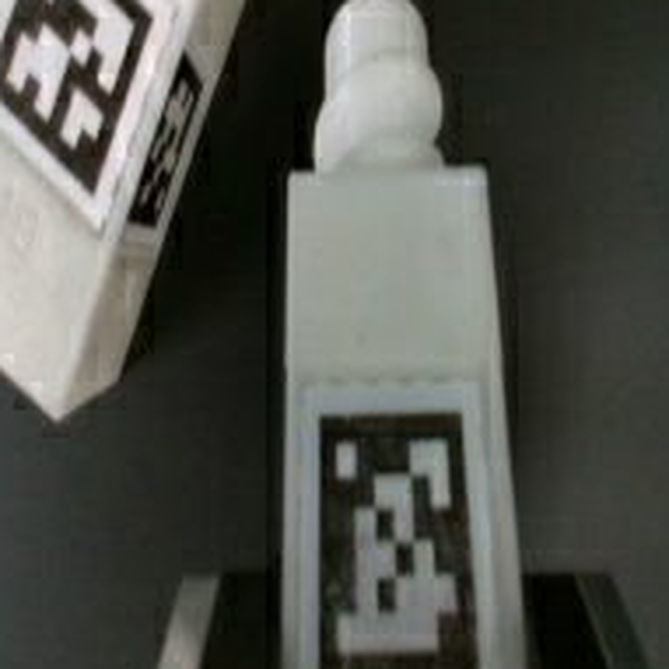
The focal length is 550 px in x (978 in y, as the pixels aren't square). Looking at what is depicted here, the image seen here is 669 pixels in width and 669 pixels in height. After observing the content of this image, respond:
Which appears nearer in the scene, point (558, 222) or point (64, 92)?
point (64, 92)

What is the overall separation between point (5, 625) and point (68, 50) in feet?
0.244

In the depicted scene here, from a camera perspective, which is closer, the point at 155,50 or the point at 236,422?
the point at 155,50

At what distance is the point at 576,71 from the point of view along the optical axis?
129 millimetres

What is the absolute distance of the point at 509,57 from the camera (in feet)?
0.419

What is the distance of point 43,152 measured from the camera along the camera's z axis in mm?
94

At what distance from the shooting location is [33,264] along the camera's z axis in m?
0.094

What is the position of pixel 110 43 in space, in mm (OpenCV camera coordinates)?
(-37, -27, 94)

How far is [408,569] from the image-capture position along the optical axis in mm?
68

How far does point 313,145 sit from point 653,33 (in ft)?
0.272

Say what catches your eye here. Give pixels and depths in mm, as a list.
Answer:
- leg (387, 390): 73 mm

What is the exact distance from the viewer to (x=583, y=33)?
5.07 inches

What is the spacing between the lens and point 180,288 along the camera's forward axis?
0.407 feet

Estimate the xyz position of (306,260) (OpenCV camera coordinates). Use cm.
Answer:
(-0.4, -0.6, 7.7)

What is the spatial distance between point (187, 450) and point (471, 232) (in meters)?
0.074

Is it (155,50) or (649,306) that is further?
(649,306)

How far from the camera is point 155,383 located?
12.4cm

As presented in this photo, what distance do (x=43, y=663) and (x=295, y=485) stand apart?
0.085 meters
